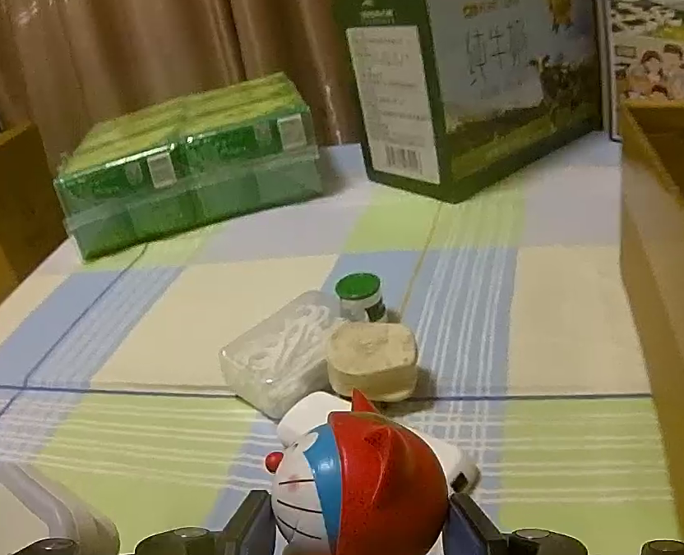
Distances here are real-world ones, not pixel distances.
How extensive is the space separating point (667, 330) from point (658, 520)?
0.09 metres

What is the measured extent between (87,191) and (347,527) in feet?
1.79

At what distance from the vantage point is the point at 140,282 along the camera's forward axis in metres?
0.55

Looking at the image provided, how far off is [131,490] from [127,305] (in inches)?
8.91

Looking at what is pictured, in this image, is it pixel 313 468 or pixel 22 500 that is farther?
pixel 22 500

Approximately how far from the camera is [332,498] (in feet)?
0.39

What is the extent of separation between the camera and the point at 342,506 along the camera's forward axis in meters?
0.12

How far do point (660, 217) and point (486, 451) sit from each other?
14.7 centimetres

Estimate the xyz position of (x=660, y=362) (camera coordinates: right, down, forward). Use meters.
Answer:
(0.162, 0.040, 0.282)

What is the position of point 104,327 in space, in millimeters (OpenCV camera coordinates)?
(-200, 39, 493)

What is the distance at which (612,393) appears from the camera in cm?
31.8

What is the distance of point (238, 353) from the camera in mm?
371

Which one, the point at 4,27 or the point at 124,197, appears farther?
the point at 4,27

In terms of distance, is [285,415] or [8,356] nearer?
[285,415]

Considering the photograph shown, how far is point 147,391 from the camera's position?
0.40 metres

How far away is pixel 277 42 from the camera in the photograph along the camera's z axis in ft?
4.84

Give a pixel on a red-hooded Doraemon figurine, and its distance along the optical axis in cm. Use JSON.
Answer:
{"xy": [358, 515], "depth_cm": 11.7}

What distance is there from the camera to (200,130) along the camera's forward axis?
0.60 m
